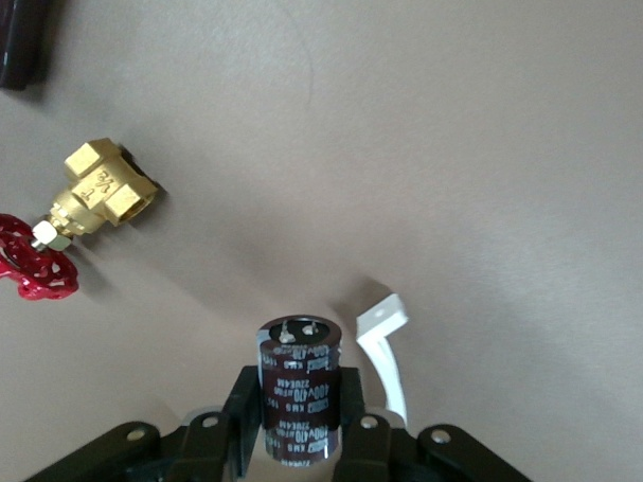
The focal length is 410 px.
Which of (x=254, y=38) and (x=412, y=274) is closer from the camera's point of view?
(x=254, y=38)

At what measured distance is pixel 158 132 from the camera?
7.93 inches

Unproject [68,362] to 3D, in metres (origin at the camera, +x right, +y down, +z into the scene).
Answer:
(-0.143, 0.069, 0.230)

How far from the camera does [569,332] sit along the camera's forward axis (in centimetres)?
21.8

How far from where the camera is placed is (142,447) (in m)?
0.10

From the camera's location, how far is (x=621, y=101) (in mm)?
192

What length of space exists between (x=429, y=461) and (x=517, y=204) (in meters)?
0.14

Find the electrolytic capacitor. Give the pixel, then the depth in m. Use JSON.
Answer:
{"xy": [298, 386], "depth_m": 0.137}

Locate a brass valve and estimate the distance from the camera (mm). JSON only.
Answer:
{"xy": [99, 192], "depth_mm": 185}

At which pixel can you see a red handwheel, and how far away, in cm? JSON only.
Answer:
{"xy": [27, 269], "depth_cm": 18.2}

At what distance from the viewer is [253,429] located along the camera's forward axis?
5.61 inches

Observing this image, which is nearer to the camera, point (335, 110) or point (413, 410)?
point (335, 110)

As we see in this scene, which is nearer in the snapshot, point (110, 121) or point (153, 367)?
point (110, 121)

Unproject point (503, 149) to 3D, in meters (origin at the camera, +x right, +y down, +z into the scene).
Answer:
(0.088, -0.044, 0.198)

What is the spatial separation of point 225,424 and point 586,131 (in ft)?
0.67

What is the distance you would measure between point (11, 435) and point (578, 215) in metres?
0.34

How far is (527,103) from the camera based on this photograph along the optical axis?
0.19 meters

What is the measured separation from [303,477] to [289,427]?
12.6 centimetres

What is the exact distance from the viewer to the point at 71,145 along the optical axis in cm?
20.4

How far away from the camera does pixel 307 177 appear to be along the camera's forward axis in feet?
0.67
